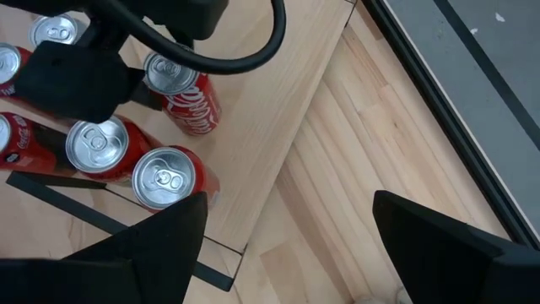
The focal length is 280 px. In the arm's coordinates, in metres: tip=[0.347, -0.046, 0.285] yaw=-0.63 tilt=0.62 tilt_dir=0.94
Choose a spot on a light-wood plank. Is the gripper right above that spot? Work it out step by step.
Light-wood plank: pixel (278, 110)
Where the gripper would land: (275, 218)
Offset right in the image ≈ 0.003 m
Offset up in the image ≈ 0.147 m
Image right, in the arm's axes = (cos(yaw), sin(yaw)) = (cos(-0.63), sin(-0.63)) = (0.808, -0.589)
Image up, in the arm's axes = (-sin(yaw), cos(yaw)) = (0.589, 0.808)
Move = offset right * image right + offset up * image up = 0.003 * (0.808, -0.589) + 0.147 * (0.589, 0.808) = (0.089, 0.117) m
New position = tip + move = (0.347, -0.046) + (0.089, 0.117) = (0.436, 0.071) m
Distance to move = sqrt(0.089^2 + 0.117^2) = 0.147 m
Lined up (within 0.02 m)? 0.147 >= 0.02, so no
